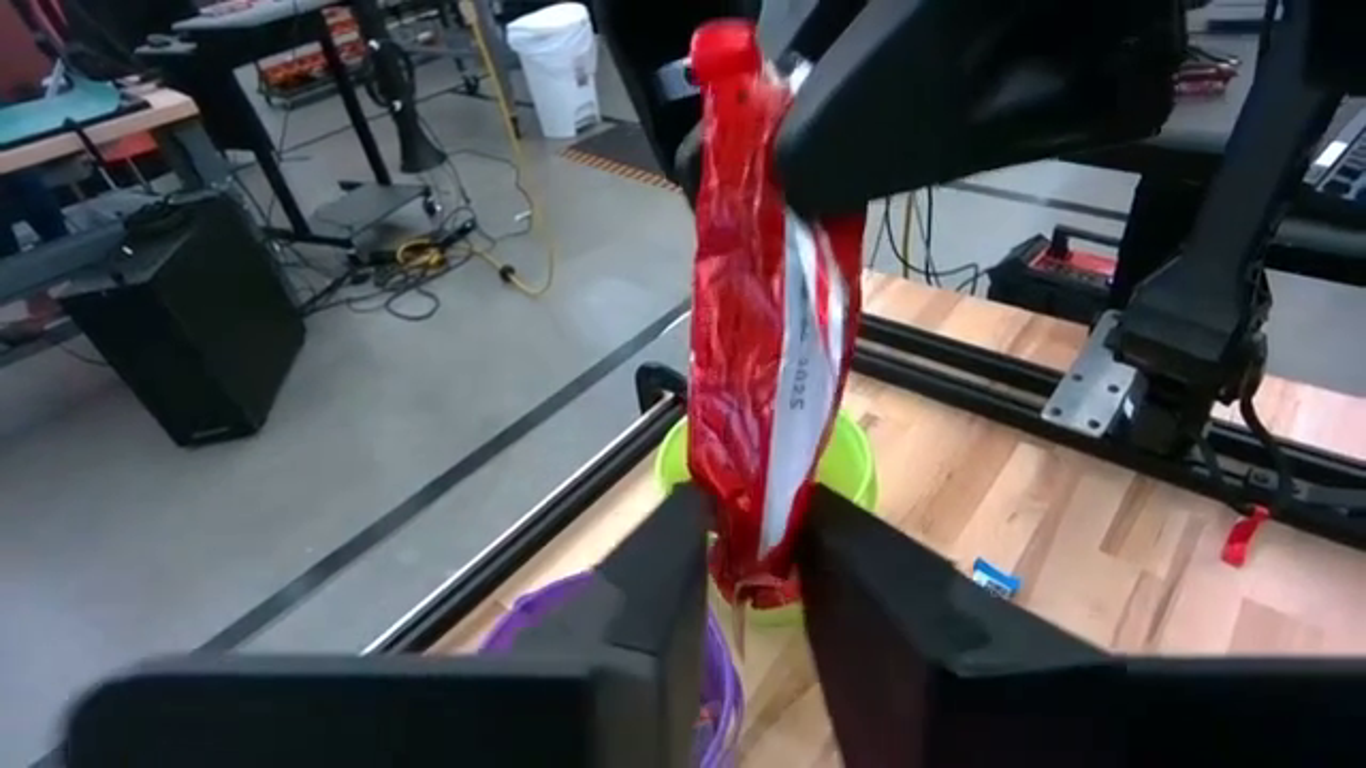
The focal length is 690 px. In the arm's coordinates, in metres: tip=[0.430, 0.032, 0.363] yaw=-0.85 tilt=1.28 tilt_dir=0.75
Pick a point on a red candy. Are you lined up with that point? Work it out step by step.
Red candy: pixel (758, 344)
Going straight down, the gripper lands at: (752, 510)
Error right in the picture ≈ 0.001 m
Error up in the picture ≈ 0.004 m
Picture right, in the arm's axes = (cos(yaw), sin(yaw)) = (cos(-0.85), sin(-0.85)) = (0.660, -0.751)
Picture up, in the arm's axes = (-sin(yaw), cos(yaw)) = (0.751, 0.660)
Move = error right × picture right + error up × picture up = 0.001 × (0.660, -0.751) + 0.004 × (0.751, 0.660) = (0.004, 0.002) m
Target = tip + move = (0.430, 0.032) + (0.004, 0.002) = (0.434, 0.034) m
Distance to move = √(0.004² + 0.002²) = 0.004 m
Lined up (within 0.02 m)? 0.004 < 0.02, so yes
